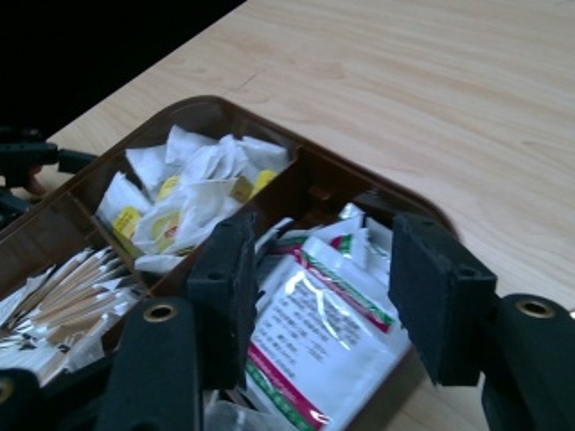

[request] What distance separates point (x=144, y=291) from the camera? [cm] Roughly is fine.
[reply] 22 cm.
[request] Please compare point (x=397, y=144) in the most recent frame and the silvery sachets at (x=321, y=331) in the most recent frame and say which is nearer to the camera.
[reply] The silvery sachets at (x=321, y=331) in the most recent frame.
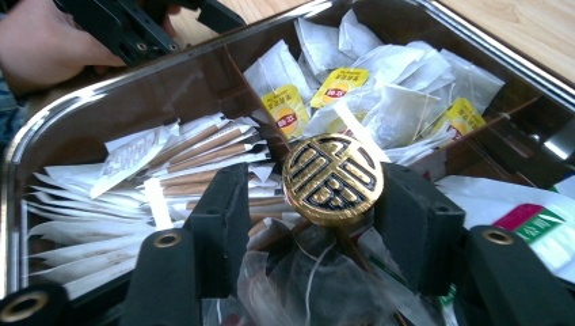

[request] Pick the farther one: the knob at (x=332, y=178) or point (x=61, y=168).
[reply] Point (x=61, y=168).
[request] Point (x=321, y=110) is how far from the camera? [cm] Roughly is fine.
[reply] 15 cm.
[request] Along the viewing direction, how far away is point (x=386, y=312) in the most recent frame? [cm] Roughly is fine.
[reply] 10 cm.
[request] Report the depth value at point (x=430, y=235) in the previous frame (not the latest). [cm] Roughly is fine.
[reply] 9 cm.
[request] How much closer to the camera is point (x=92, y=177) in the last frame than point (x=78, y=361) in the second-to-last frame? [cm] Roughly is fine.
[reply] 4 cm.
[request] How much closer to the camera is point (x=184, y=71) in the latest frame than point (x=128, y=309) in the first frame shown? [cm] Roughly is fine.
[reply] 3 cm.
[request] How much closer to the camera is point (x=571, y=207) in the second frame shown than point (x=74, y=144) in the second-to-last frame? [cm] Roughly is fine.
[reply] 32 cm.
